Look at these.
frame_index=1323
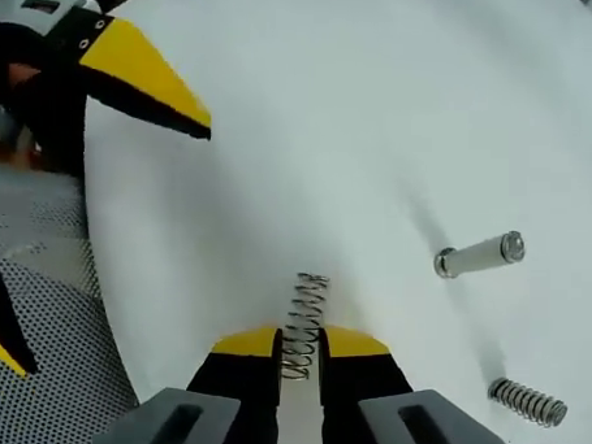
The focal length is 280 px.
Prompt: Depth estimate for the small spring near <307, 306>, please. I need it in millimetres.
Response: 128 mm

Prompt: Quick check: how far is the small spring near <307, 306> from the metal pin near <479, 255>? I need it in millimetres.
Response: 80 mm

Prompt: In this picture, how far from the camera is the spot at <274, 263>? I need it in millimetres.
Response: 134 mm

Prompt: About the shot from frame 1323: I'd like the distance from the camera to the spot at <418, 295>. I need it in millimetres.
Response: 125 mm

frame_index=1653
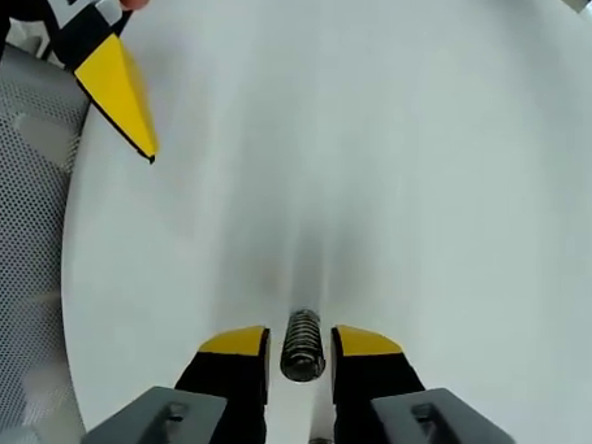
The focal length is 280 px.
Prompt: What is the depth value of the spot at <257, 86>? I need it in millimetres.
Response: 152 mm

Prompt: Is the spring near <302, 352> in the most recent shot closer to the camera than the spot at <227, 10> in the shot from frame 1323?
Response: Yes

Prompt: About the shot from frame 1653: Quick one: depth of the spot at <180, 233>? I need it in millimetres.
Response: 145 mm

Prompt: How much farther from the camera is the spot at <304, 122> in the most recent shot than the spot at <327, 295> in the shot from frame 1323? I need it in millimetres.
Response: 20 mm

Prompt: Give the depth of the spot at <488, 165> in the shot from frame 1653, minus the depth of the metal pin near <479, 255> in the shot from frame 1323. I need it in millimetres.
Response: 52 mm

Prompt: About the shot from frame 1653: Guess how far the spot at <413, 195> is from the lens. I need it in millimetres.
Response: 143 mm

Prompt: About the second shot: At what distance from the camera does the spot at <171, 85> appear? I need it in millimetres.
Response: 155 mm

